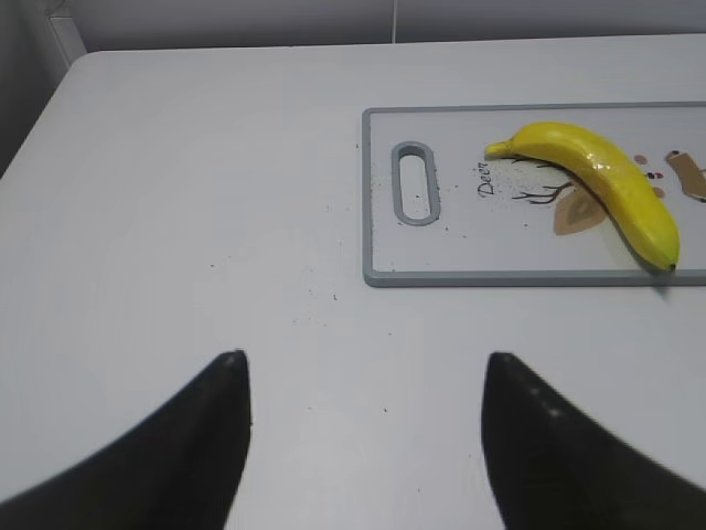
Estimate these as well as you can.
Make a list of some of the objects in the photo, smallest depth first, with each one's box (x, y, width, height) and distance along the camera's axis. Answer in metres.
yellow banana: [485, 121, 195, 150], 0.414 m
gray cutting board: [363, 103, 343, 184], 0.461 m

